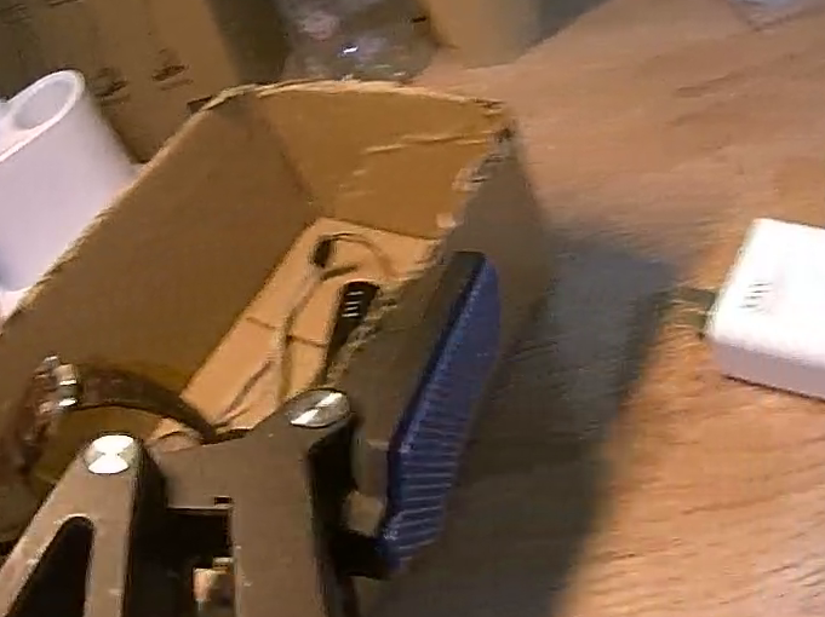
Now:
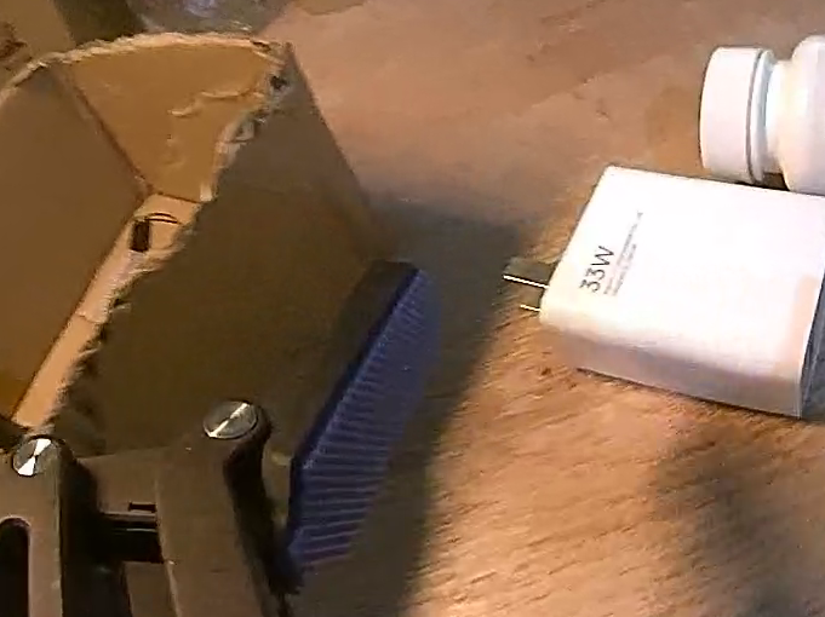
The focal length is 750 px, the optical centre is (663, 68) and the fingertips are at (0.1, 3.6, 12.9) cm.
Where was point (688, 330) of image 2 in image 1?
out of view
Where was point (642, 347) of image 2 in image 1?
[786, 359]
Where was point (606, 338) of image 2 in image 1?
[757, 351]
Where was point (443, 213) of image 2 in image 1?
[606, 247]
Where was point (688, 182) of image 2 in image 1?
out of view
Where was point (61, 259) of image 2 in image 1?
[233, 267]
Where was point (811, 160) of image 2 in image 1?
out of view
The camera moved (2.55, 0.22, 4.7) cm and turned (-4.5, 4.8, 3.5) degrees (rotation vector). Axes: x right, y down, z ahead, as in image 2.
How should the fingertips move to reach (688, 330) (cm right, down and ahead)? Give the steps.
In image 1: out of view, so can't triangulate
Depth: about 14.2 cm
Right of the camera: about 0.5 cm
Down from the camera: about 5.2 cm
Offset = (right, down, depth) - fingertips = (0.5, 5.2, 14.2) - (0.1, 3.6, 12.9) = (0.4, 1.6, 1.3) cm
Would closing now pinch that exact spot? no
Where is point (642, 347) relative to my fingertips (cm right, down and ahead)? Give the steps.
In image 1: (786, 359)
Lens distortion: too large to triangulate
Depth: about 14.6 cm
Right of the camera: about -0.4 cm
Down from the camera: about 5.7 cm
Offset = (right, down, depth) - fingertips = (-0.4, 5.7, 14.6) - (0.1, 3.6, 12.9) = (-0.5, 2.1, 1.7) cm
Would closing now pinch that exact spot? no
